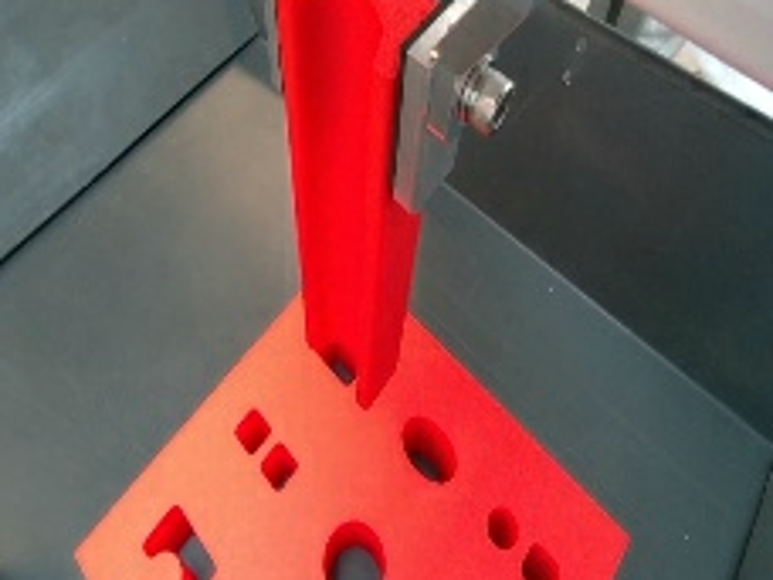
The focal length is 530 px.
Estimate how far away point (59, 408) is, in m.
0.396
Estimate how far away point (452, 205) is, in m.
0.466
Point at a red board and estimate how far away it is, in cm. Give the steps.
Location: (486, 547)
Opposite edges: (137, 481), (571, 481)
Size in the image = 571 - 137 = 434 px
Actual size ≈ 25.9 cm
Distance = focal length × actual size / size in the image = 530 × 25.9 / 434 = 31.6 cm
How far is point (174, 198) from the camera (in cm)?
48.3
